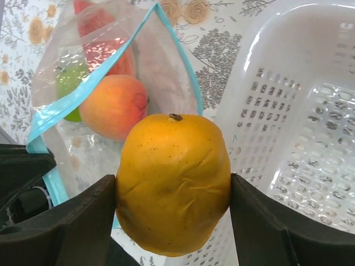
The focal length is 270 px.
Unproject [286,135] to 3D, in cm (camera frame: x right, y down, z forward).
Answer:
(10.8, 0.3, 26.6)

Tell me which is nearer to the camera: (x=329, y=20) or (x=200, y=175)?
(x=200, y=175)

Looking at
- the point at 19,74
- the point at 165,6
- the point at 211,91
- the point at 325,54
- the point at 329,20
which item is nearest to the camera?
the point at 329,20

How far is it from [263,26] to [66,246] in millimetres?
166

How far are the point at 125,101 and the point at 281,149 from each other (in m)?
0.165

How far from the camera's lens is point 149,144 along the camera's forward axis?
121mm

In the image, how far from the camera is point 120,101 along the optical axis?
0.277 metres

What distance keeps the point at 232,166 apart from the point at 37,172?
0.150 meters

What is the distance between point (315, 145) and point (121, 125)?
19.4 centimetres

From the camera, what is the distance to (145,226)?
0.406 feet

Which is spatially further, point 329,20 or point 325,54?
point 325,54

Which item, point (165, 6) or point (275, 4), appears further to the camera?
point (165, 6)

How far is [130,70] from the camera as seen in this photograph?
33.6 cm

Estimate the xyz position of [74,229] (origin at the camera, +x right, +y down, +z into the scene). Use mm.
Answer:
(-32, 30, 83)

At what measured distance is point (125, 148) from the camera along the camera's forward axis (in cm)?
13.0

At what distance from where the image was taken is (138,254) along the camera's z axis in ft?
1.286

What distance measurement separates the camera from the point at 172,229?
0.397ft

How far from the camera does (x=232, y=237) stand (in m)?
0.287

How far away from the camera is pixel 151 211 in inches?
4.78

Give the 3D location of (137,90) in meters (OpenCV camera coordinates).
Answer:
(-0.043, -0.046, 0.291)

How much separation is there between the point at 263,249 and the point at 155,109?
279mm

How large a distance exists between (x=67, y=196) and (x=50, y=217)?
0.146 meters

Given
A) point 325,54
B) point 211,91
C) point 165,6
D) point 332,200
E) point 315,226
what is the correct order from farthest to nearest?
point 165,6 → point 211,91 → point 332,200 → point 325,54 → point 315,226
